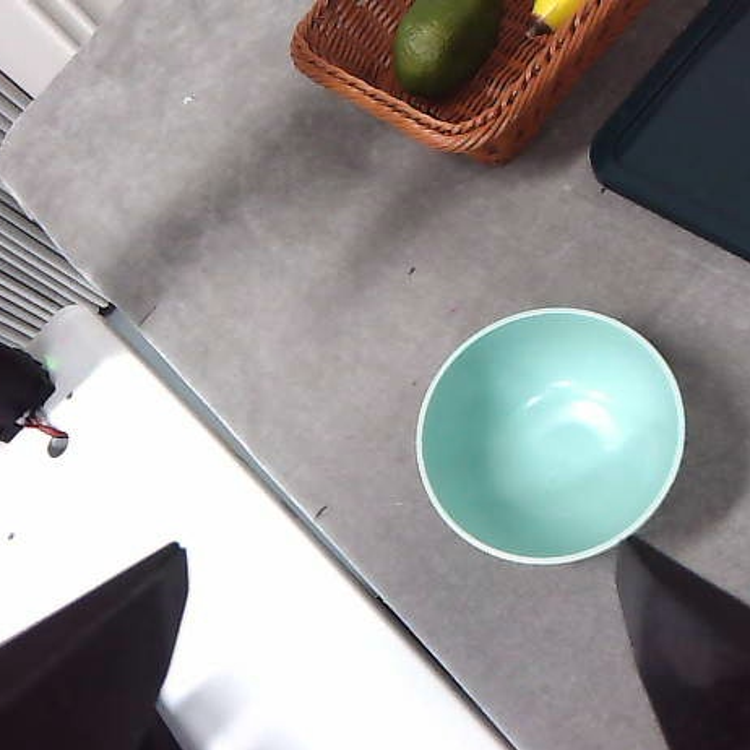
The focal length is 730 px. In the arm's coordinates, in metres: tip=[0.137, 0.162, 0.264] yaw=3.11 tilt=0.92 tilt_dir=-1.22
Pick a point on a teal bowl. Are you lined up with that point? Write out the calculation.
Teal bowl: at (549, 442)
Where the gripper would land if lowered straight down: (643, 685)
Offset right in the picture ≈ -0.030 m
Offset up in the picture ≈ 0.115 m
Picture right, in the arm's axes = (cos(yaw), sin(yaw)) = (cos(3.11), sin(3.11)) = (-1.000, 0.032)
Picture up, in the arm's axes = (-sin(yaw), cos(yaw)) = (-0.032, -1.000)
Move = offset right × picture right + offset up × picture up = -0.030 × (-1.000, 0.032) + 0.115 × (-0.032, -1.000) = (0.026, -0.116) m
New position = tip + move = (0.137, 0.162) + (0.026, -0.116) = (0.163, 0.046) m
Length of the move = √(0.026² + (-0.116)²) = 0.119 m
Lined up (within 0.02 m)? 0.119 ≥ 0.02, so no
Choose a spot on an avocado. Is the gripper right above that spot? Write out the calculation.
Avocado: at (445, 39)
Where the gripper would land if lowered straight down: (643, 685)
Offset right in the picture ≈ -0.061 m
Offset up in the picture ≈ 0.368 m
Picture right, in the arm's axes = (cos(yaw), sin(yaw)) = (cos(3.11), sin(3.11)) = (-1.000, 0.032)
Picture up, in the arm's axes = (-sin(yaw), cos(yaw)) = (-0.032, -1.000)
Move = offset right × picture right + offset up × picture up = -0.061 × (-1.000, 0.032) + 0.368 × (-0.032, -1.000) = (0.049, -0.370) m
New position = tip + move = (0.137, 0.162) + (0.049, -0.370) = (0.186, -0.208) m
Length of the move = √(0.049² + (-0.370)²) = 0.373 m
Lined up (within 0.02 m)? 0.373 ≥ 0.02, so no
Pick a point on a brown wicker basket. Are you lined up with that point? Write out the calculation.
Brown wicker basket: at (492, 117)
Where the gripper would land if lowered straight down: (643, 685)
Offset right in the picture ≈ -0.031 m
Offset up in the picture ≈ 0.282 m
Picture right, in the arm's axes = (cos(yaw), sin(yaw)) = (cos(3.11), sin(3.11)) = (-1.000, 0.032)
Picture up, in the arm's axes = (-sin(yaw), cos(yaw)) = (-0.032, -1.000)
Move = offset right × picture right + offset up × picture up = -0.031 × (-1.000, 0.032) + 0.282 × (-0.032, -1.000) = (0.022, -0.283) m
New position = tip + move = (0.137, 0.162) + (0.022, -0.283) = (0.159, -0.121) m
Length of the move = √(0.022² + (-0.283)²) = 0.284 m
Lined up (within 0.02 m)? 0.284 ≥ 0.02, so no
